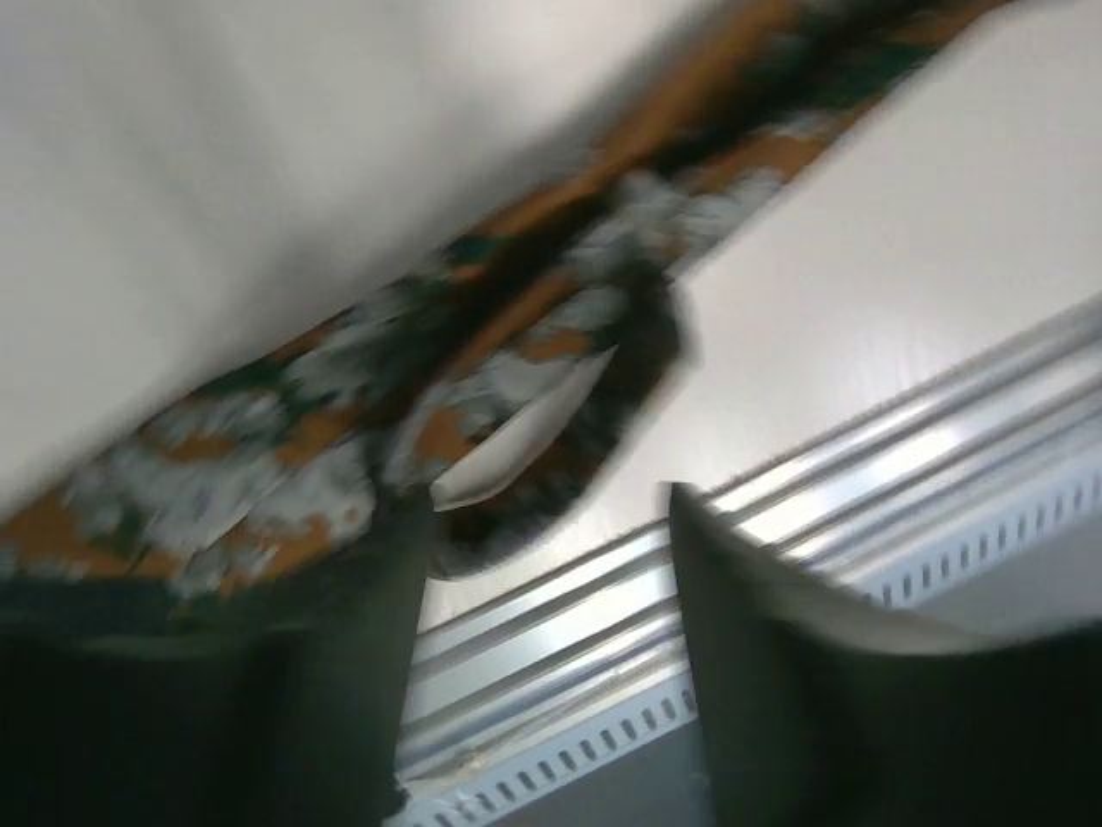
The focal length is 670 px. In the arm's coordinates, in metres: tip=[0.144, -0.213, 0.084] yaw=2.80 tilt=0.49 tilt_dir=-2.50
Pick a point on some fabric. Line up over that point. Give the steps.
Fabric: at (269, 469)
Going straight down, the gripper lands at: (493, 381)
Error right in the picture: about -0.071 m
Error up in the picture: about -0.024 m
Picture right, in the arm's axes = (cos(yaw), sin(yaw)) = (cos(2.80), sin(2.80)) = (-0.942, 0.335)
Picture up, in the arm's axes = (-sin(yaw), cos(yaw)) = (-0.335, -0.942)
Move = error right * picture right + error up * picture up = -0.071 * (-0.942, 0.335) + (-0.024) * (-0.335, -0.942) = (0.075, -0.001) m
Goal = tip + move = (0.144, -0.213) + (0.075, -0.001) = (0.219, -0.214) m
Distance to move = sqrt(0.075^2 + (-0.001)^2) = 0.075 m
Lined up to begin with (within 0.02 m)? 0.075 >= 0.02, so no
